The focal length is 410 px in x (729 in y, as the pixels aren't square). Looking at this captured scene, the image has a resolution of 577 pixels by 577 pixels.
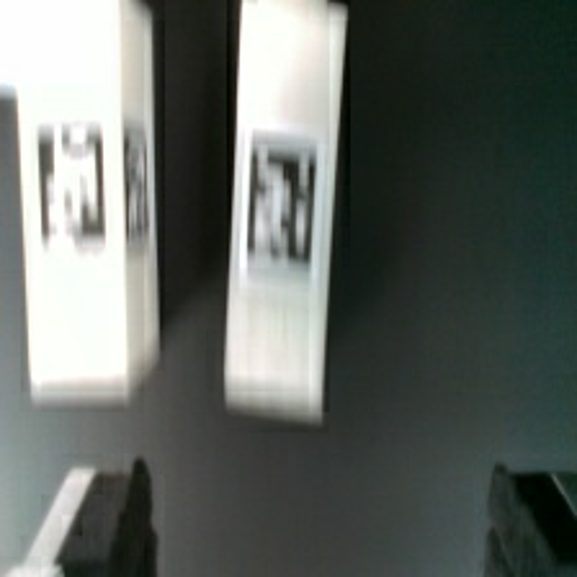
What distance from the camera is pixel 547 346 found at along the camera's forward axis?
15.8cm

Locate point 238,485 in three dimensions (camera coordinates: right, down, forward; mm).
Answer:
(-21, 45, 160)

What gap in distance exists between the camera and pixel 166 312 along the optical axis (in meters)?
0.155

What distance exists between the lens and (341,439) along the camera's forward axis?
0.159 m

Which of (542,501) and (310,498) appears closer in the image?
(542,501)

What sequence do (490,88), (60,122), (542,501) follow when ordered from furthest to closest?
1. (490,88)
2. (60,122)
3. (542,501)

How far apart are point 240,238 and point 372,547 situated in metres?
0.091

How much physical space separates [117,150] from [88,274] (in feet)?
0.074

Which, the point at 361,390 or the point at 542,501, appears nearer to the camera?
the point at 542,501

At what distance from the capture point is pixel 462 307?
0.157 metres

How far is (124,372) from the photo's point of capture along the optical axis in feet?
0.407

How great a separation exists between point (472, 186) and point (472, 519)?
0.073 m

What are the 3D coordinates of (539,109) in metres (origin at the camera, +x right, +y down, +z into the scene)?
(0.092, -0.037, 0.152)

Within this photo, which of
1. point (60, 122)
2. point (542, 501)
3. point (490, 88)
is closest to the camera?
point (542, 501)

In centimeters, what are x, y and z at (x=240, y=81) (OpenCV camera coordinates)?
(-1.5, -3.4, 12.0)

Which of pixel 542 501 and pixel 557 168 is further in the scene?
pixel 557 168

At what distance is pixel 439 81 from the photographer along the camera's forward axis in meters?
0.151

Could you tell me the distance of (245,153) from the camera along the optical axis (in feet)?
0.396

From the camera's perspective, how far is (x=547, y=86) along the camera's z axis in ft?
0.497

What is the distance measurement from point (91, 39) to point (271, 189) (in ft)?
0.188

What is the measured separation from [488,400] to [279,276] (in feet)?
0.301

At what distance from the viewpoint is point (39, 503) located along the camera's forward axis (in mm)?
159

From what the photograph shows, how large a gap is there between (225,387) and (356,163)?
0.228 feet
